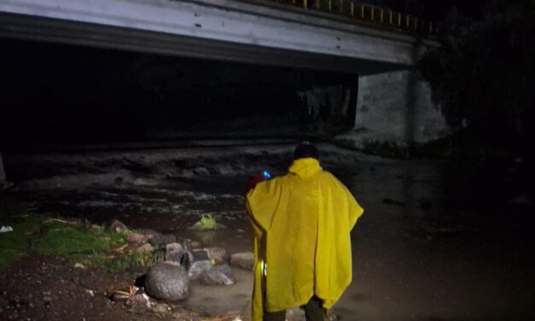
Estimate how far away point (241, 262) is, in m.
6.771
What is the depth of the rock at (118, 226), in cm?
811.7
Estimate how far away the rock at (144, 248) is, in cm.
695.1
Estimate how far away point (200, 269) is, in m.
6.174
